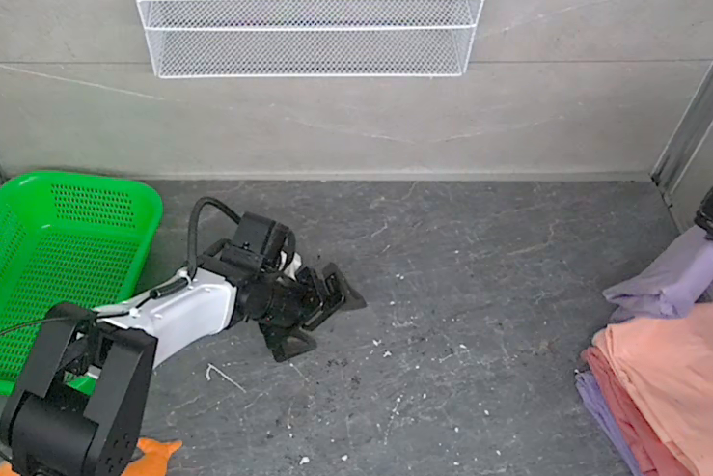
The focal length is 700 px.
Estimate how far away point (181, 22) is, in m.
0.898
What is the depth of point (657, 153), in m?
1.238
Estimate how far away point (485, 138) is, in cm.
120.2
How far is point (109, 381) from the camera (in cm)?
53.9
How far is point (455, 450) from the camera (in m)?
0.920
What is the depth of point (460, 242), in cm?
114.6
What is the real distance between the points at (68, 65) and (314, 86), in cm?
38.3
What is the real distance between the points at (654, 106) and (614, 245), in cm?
24.0
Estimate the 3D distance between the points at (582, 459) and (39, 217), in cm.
88.7
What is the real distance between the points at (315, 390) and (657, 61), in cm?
73.1
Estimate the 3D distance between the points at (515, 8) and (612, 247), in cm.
41.8
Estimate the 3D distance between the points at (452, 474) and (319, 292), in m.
0.290
